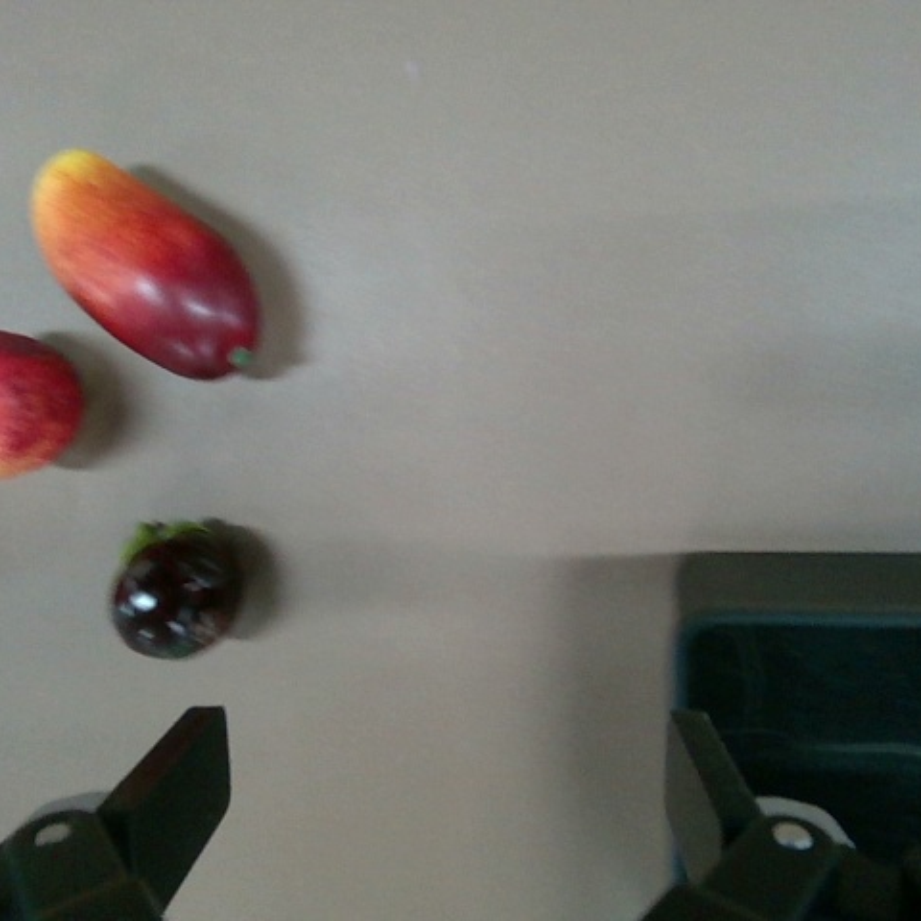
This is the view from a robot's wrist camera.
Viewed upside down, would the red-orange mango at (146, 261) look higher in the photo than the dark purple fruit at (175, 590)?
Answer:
No.
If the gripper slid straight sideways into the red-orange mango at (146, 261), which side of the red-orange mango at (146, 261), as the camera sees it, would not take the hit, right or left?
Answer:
Left.
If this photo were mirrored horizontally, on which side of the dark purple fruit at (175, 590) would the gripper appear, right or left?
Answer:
Left.
